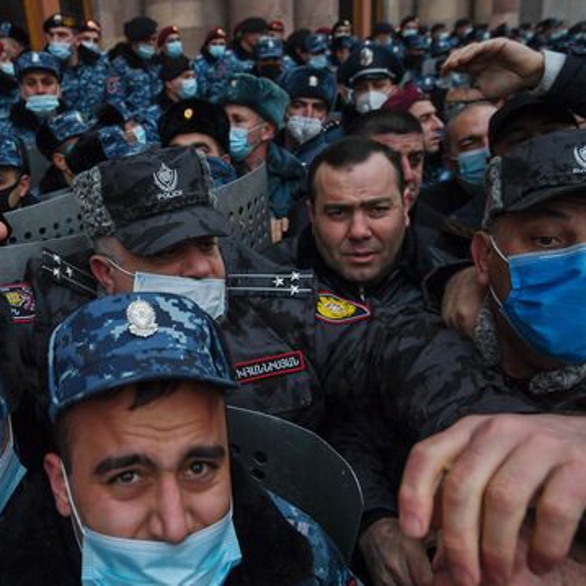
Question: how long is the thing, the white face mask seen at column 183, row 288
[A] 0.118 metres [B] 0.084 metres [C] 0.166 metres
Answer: C

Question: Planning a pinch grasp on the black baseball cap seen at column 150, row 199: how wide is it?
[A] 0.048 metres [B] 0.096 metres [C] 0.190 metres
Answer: C

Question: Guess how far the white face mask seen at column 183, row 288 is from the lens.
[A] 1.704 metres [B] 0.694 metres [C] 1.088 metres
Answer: C

